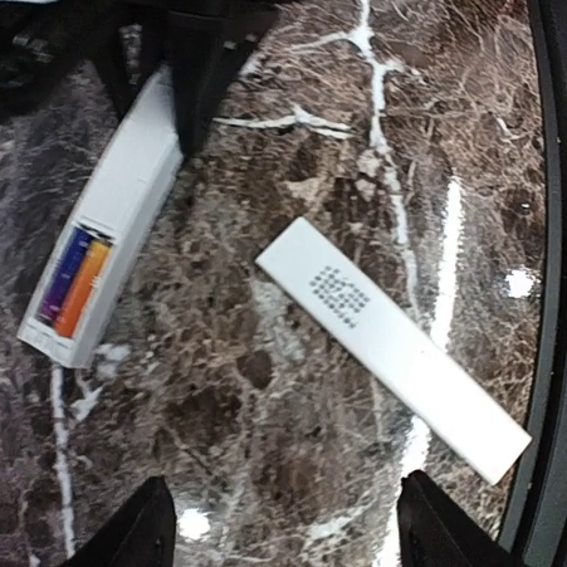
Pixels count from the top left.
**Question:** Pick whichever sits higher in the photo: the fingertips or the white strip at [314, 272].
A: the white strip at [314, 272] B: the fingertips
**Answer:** A

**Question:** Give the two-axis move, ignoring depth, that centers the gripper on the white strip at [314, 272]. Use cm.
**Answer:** 1.3cm right; 1.0cm up.

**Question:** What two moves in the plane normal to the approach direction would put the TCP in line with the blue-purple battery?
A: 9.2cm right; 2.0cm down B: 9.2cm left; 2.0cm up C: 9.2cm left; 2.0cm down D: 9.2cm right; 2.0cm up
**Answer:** B

